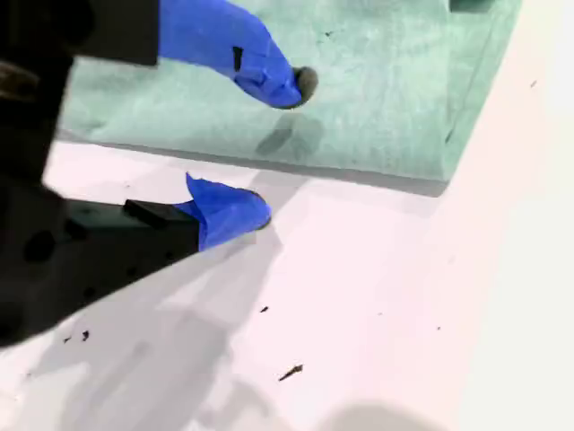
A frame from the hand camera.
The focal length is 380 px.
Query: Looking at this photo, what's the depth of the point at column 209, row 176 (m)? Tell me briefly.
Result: 0.175 m or so.
